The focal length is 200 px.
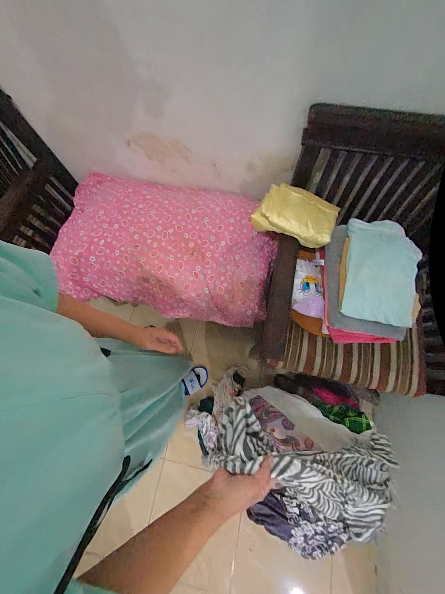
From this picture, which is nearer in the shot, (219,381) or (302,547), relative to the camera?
(302,547)

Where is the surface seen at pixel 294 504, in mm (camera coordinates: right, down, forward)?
(182, 521, 508)

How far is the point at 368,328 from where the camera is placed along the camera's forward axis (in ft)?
1.842

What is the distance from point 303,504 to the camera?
0.502 metres

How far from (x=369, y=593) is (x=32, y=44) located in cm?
220.1

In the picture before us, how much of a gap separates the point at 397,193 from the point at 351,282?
37.4 centimetres

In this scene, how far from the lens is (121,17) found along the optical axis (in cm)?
43.4

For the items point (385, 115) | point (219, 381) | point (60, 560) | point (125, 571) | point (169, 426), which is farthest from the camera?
point (219, 381)

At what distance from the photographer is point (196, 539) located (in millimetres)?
279

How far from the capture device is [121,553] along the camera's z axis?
0.881 feet

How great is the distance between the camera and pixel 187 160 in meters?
0.770

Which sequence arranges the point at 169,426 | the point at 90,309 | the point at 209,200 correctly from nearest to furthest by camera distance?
the point at 90,309 < the point at 169,426 < the point at 209,200

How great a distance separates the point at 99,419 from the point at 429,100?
97.1 cm

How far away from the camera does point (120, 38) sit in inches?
19.52

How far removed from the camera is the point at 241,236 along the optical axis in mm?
740

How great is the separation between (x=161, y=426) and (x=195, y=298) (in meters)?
0.394

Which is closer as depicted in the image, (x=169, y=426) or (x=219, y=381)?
(x=169, y=426)

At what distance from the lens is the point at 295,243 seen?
789 millimetres

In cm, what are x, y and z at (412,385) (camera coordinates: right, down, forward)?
(61.8, 28.8, 65.7)

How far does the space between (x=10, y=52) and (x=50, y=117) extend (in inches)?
6.40

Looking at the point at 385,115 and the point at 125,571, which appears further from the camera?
the point at 385,115

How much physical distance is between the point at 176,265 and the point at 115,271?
0.710 ft

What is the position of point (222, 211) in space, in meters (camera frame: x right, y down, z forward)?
(0.000, -0.310, 0.729)
